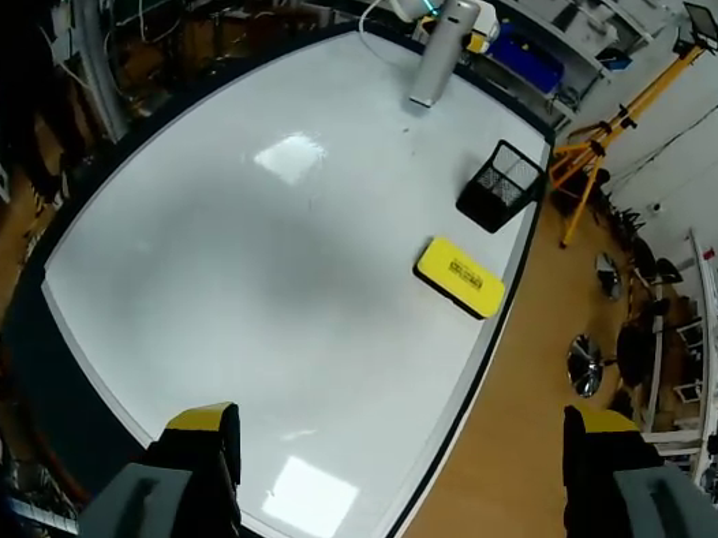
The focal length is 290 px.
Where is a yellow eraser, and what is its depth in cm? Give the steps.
Pixel: (444, 265)
Edge pixels: (425, 252), (499, 308)
Size in the image = √((499 - 425)² + (308 - 252)²) = 93 px
Actual size ≈ 11.1 cm
Distance = focal length × actual size / size in the image = 290 × 11.1 / 93 = 34.6 cm
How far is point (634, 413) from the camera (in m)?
1.43
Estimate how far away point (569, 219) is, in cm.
180.3
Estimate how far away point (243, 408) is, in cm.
23.1
